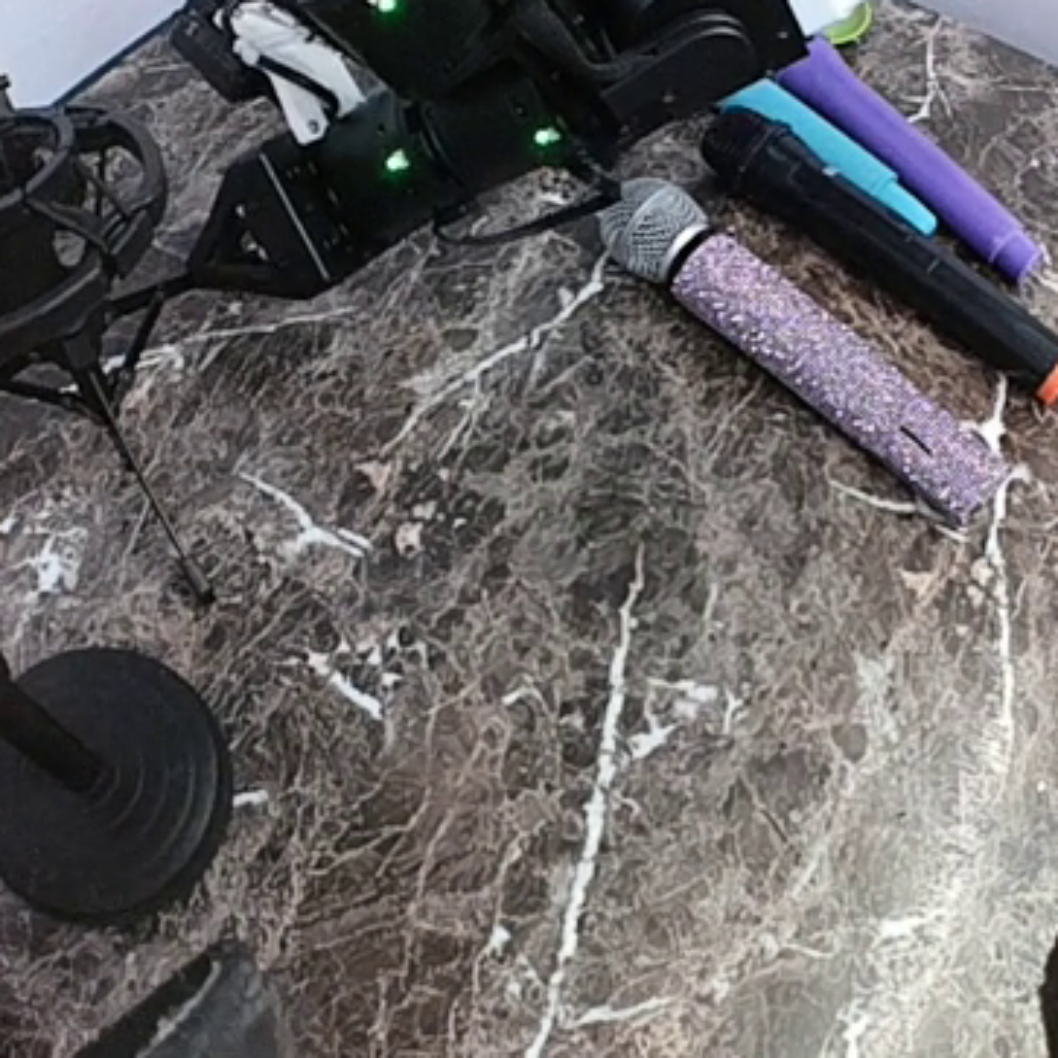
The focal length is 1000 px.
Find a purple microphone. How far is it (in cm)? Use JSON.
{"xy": [660, 237], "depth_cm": 47.6}
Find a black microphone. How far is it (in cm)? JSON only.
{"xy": [759, 155], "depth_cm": 52.9}
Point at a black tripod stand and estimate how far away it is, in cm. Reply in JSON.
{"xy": [97, 756], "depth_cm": 32.1}
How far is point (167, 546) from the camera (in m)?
0.392
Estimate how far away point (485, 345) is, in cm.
47.6
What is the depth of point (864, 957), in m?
0.340
